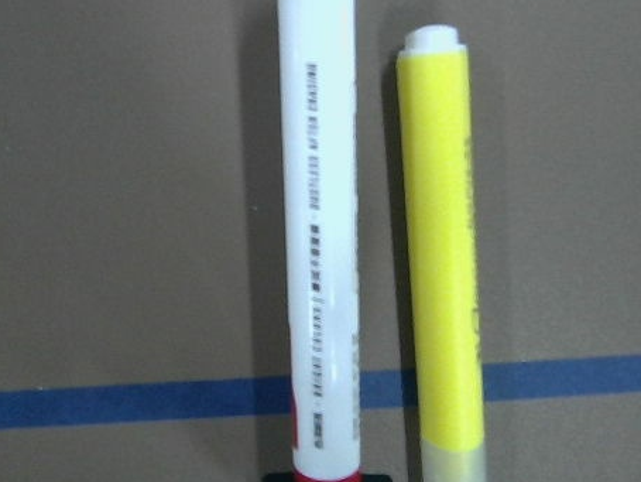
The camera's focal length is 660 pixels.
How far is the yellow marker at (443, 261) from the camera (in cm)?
14.2
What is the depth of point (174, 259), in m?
0.159
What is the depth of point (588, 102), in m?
0.157
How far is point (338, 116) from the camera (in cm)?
12.4
